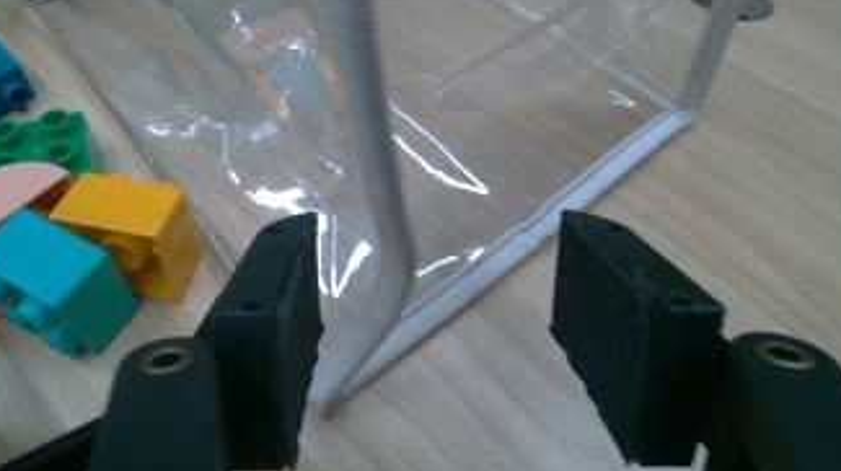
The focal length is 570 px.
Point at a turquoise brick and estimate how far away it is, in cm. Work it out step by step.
Location: (50, 275)
Opposite edges: (26, 327), (78, 238)
Size in pixels = sqrt((78 - 26)^2 + (327 - 238)^2) = 103 px
True size ≈ 2.7 cm
Distance from the camera = focal length * true size / size in pixels = 570 * 2.7 / 103 = 14.9 cm
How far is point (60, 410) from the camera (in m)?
0.157
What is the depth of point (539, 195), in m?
0.215
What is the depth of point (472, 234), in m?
0.202
